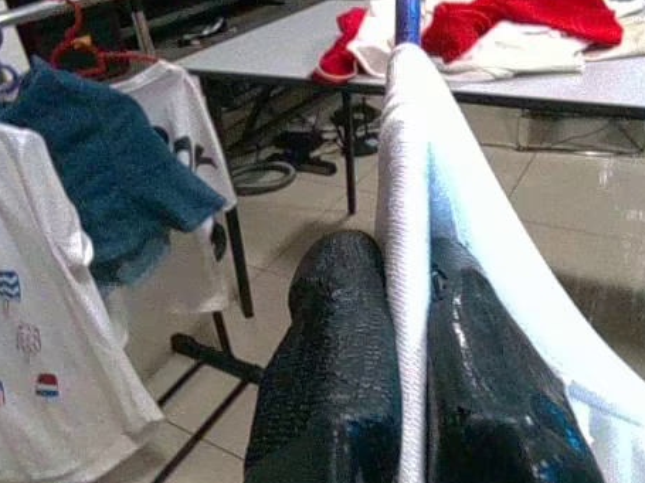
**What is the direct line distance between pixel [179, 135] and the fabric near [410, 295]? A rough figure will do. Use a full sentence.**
The actual distance between pixel [179, 135] and the fabric near [410, 295] is close to 98 cm.

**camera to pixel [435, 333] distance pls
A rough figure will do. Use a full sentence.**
Pixel [435, 333] lies at roughly 7 cm from the camera.

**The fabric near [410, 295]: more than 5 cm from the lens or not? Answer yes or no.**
yes

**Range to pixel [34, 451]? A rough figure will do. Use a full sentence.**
Pixel [34, 451] has a depth from the camera of 98 cm.

